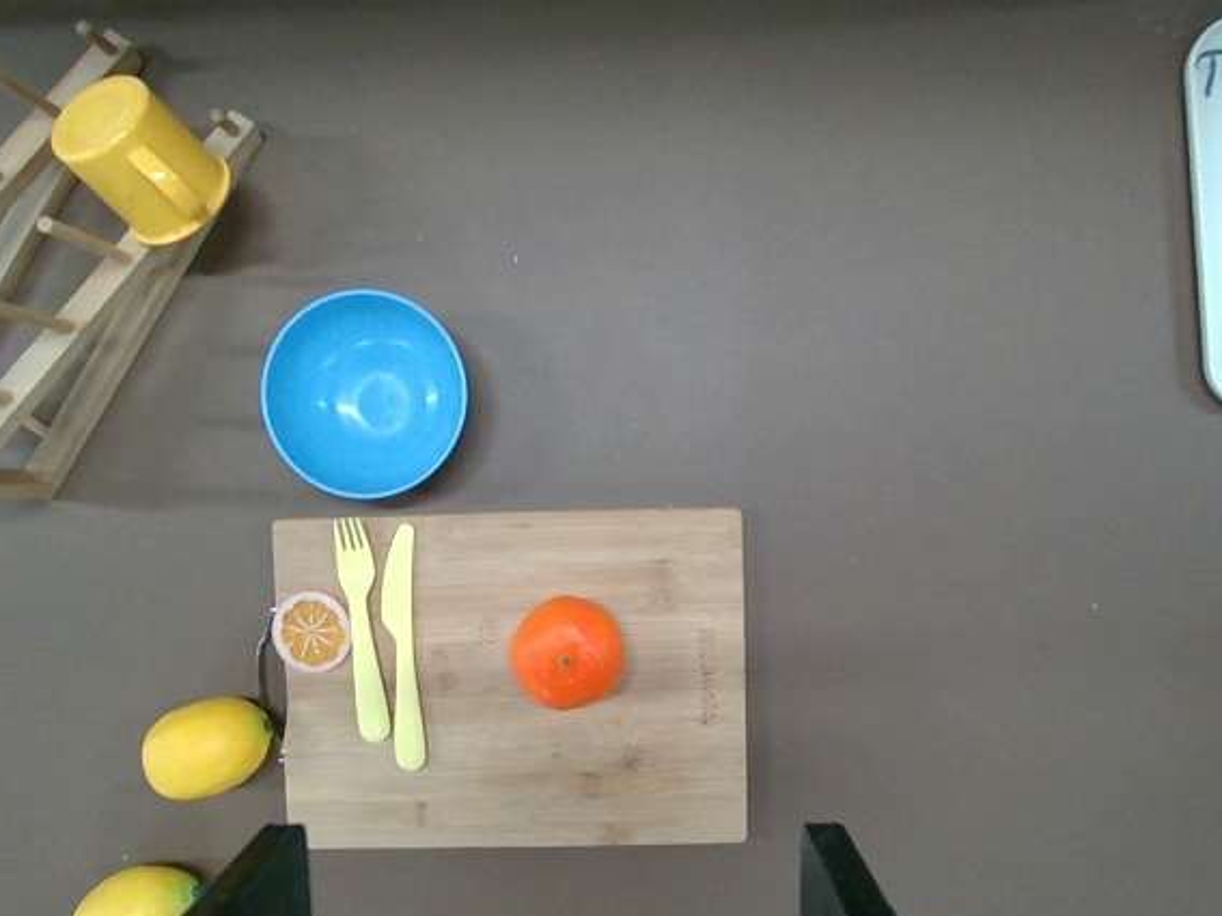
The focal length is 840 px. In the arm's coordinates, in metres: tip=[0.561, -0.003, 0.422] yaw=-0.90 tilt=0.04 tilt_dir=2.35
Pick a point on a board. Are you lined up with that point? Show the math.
Board: pixel (626, 779)
Where the gripper would land: (617, 561)
Gap right in the picture: about 0.004 m
Gap up in the picture: about -0.154 m
Picture right, in the arm's axes = (cos(yaw), sin(yaw)) = (cos(-0.90), sin(-0.90)) = (0.622, -0.783)
Picture up, in the arm's axes = (-sin(yaw), cos(yaw)) = (0.783, 0.622)
Move = gap right * picture right + gap up * picture up = 0.004 * (0.622, -0.783) + (-0.154) * (0.783, 0.622) = (-0.118, -0.099) m
Goal = tip + move = (0.561, -0.003) + (-0.118, -0.099) = (0.443, -0.102) m
Length of the move = sqrt((-0.118)^2 + (-0.099)^2) = 0.154 m
Lined up (within 0.02 m)? 0.154 >= 0.02, so no
